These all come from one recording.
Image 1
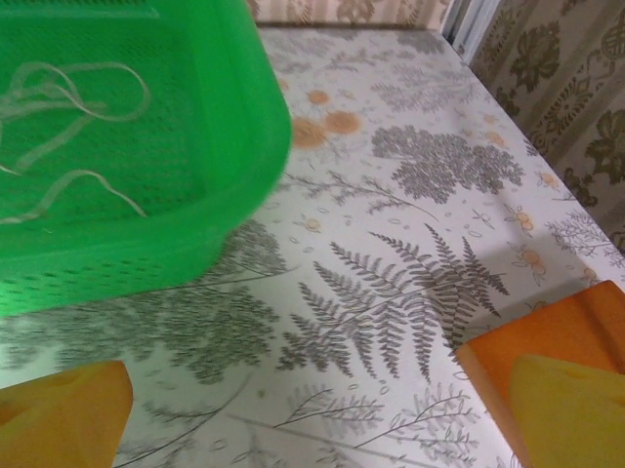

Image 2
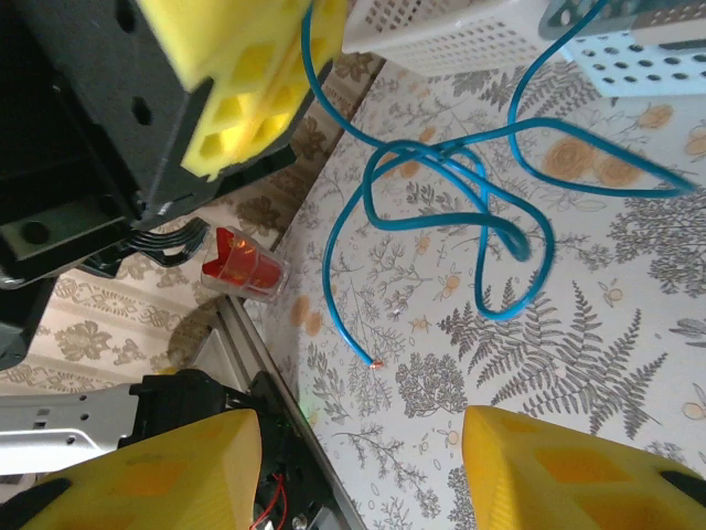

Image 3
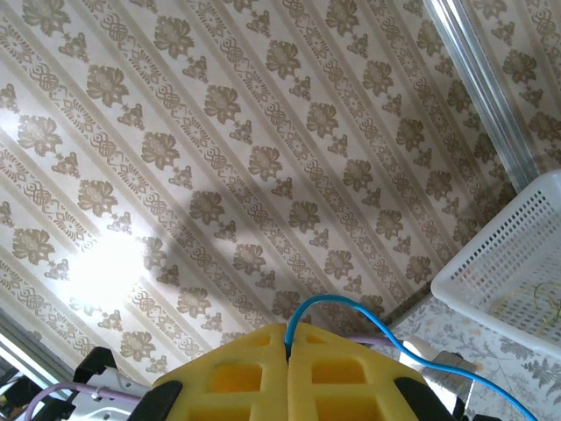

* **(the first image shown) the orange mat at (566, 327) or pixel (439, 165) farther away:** pixel (439, 165)
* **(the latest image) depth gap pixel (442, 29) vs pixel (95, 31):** 12 centimetres
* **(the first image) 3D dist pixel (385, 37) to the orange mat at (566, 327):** 36 centimetres
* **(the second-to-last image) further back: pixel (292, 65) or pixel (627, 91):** pixel (627, 91)
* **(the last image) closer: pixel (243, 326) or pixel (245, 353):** pixel (245, 353)
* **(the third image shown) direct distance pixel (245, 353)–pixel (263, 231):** 62 centimetres
